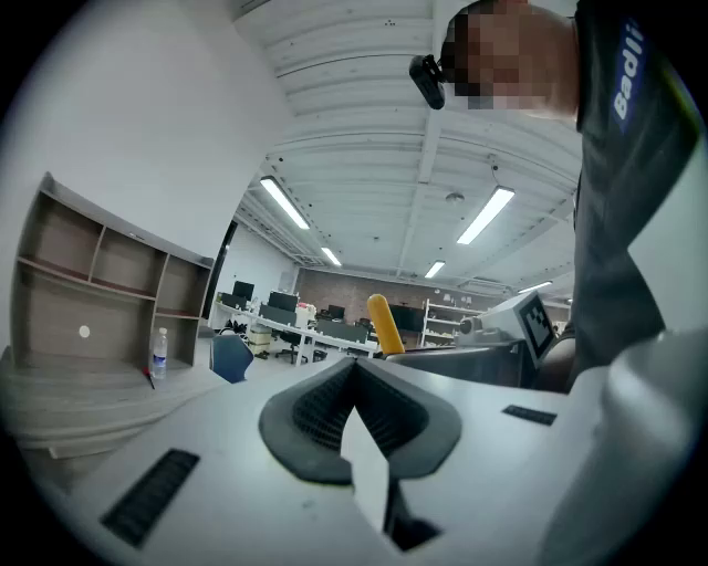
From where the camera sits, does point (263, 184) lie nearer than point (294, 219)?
Yes
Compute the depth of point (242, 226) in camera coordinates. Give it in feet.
11
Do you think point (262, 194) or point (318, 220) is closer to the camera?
point (262, 194)
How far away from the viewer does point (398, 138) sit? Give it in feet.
4
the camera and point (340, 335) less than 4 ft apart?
No
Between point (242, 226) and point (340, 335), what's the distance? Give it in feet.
11
